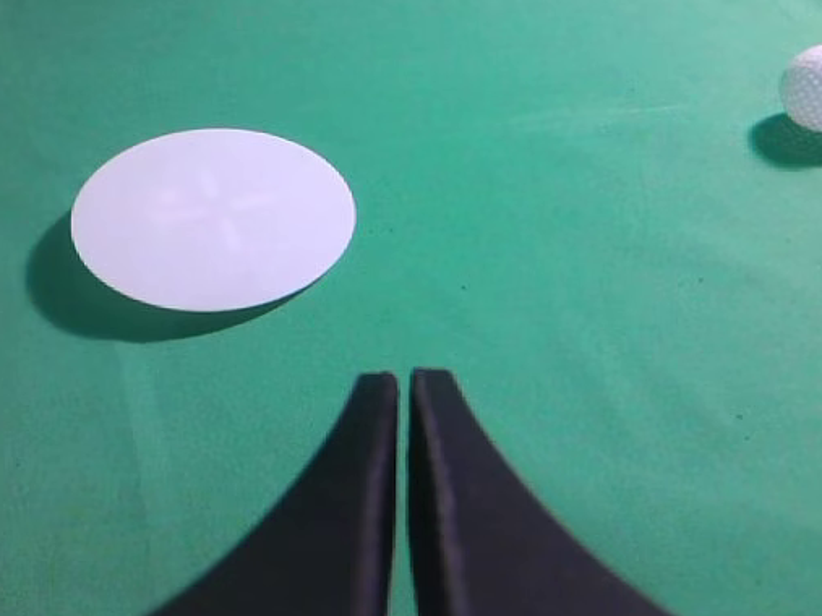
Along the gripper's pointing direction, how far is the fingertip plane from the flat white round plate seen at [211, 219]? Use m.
The fingertips would draw level with the flat white round plate seen at [211, 219] after a forward move of 0.218m.
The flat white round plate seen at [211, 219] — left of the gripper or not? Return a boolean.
True
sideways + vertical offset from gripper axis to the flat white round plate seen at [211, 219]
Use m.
In the tool frame, pointing the fingers straight at the flat white round plate seen at [211, 219] calls for a shift of 0.081m to the left and 0.049m down.
